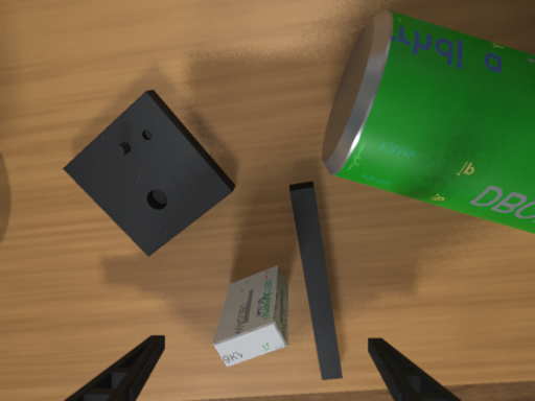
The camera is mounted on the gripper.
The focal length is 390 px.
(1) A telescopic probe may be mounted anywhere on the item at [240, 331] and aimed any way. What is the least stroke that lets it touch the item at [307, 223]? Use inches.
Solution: 0.4
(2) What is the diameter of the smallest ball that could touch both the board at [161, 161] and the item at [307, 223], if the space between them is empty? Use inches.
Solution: 1.1
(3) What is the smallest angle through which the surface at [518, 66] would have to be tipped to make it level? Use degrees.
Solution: 51
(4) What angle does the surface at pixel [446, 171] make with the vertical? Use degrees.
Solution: 64
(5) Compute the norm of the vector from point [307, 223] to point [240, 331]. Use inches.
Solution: 2.5
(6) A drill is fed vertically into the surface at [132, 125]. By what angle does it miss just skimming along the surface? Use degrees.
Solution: 90
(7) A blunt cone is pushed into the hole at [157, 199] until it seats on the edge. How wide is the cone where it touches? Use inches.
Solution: 0.4
